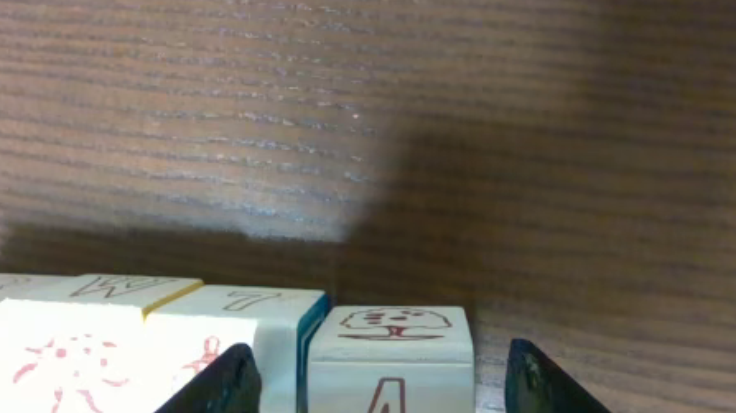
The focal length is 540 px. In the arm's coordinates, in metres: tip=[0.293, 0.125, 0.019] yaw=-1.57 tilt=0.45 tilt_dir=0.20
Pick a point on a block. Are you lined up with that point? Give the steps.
Block: at (389, 361)
Where the gripper would land: (370, 389)
Error right in the image: about 0.004 m
Error up in the image: about 0.005 m
Image right, in the arm's axes = (cos(yaw), sin(yaw)) = (cos(-1.57), sin(-1.57)) = (0.001, -1.000)
Image up, in the arm's axes = (-sin(yaw), cos(yaw)) = (1.000, 0.001)
Move = error right * image right + error up * image up = 0.004 * (0.001, -1.000) + 0.005 * (1.000, 0.001) = (0.005, -0.004) m
New position = tip + move = (0.293, 0.125) + (0.005, -0.004) = (0.298, 0.121) m
Distance to move = sqrt(0.005^2 + (-0.004)^2) = 0.006 m
Lined up (within 0.02 m)? 0.006 < 0.02, so yes
